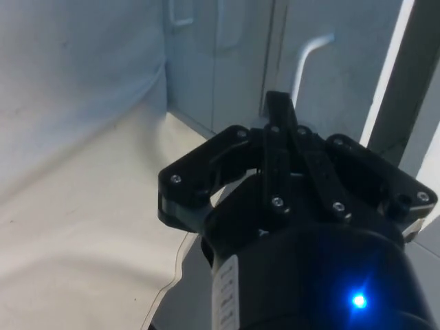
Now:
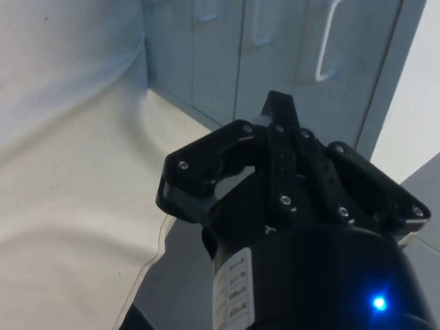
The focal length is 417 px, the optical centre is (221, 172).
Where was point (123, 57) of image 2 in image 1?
[142, 81]
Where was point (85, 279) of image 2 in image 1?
[100, 305]
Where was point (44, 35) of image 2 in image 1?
[61, 61]
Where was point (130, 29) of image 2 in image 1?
[150, 52]
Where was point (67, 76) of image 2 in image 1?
[84, 102]
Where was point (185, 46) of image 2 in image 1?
[206, 71]
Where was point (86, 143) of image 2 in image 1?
[103, 168]
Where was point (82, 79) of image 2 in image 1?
[99, 104]
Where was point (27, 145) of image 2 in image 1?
[43, 172]
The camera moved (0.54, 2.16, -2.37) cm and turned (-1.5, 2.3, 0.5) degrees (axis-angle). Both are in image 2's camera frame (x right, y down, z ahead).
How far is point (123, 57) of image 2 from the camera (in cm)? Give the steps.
Same point in image 1: (142, 81)
Lens distortion: small
Without the rotation = (142, 81) rotated by (1.5, -2.3, -0.5) degrees = (123, 69)
Parallax in y = 69 - 57 = 12 px
Pixels from centre = 69 - 172 = -103 px
Depth = (focal length × move down - pixels from centre × move ahead) / parallax = (417 × 2.16 - (-103) × (-2.37)) / 12 = (900.72 - 244.11) / 12 = 656.61 / 12 = 54.7 cm
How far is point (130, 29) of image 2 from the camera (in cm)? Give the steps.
Same point in image 1: (150, 52)
Lens distortion: small
Without the rotation = (150, 52) rotated by (1.5, -2.3, -0.5) degrees = (131, 40)
Parallax in y = 40 - 29 = 11 px
Pixels from centre = 40 - 172 = -132 px
Depth = (focal length × move down - pixels from centre × move ahead) / parallax = (417 × 2.16 - (-132) × (-2.37)) / 11 = (900.72 - 312.84) / 11 = 587.88 / 11 = 53.4 cm
